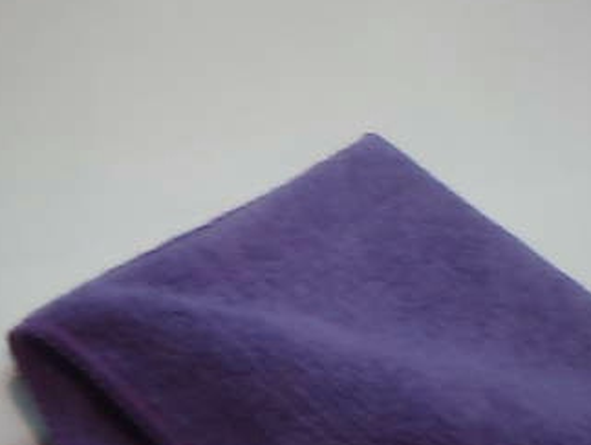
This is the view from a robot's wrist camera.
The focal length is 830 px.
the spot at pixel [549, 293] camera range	25 centimetres
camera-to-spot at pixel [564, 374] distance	23 centimetres
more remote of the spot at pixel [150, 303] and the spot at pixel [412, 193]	The spot at pixel [412, 193]
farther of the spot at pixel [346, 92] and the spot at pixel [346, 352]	The spot at pixel [346, 92]
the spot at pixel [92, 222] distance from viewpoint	26 centimetres
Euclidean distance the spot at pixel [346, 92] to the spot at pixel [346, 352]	15 centimetres
